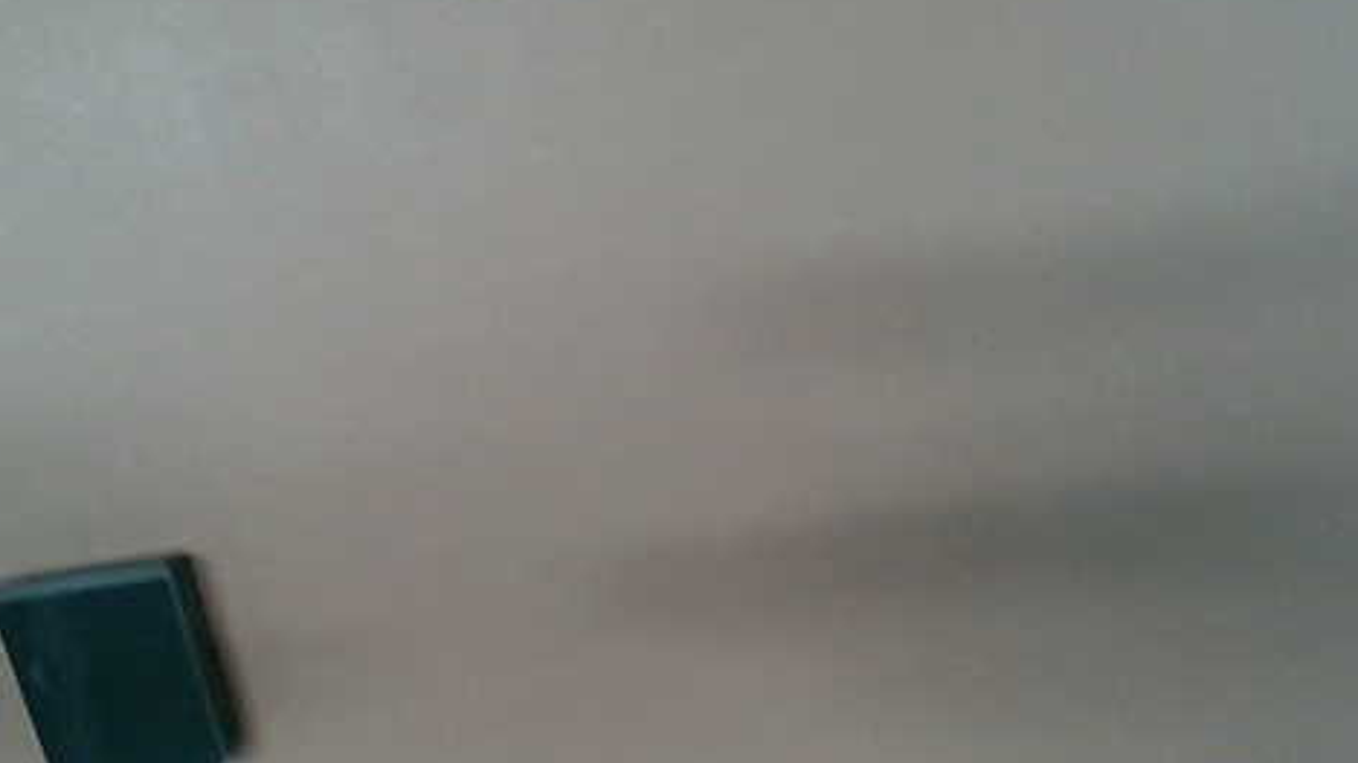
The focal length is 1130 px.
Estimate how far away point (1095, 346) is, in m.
0.35
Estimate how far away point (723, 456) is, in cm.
37.2
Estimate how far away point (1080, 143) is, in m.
0.33
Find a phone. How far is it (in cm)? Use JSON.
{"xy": [114, 668], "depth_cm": 40.2}
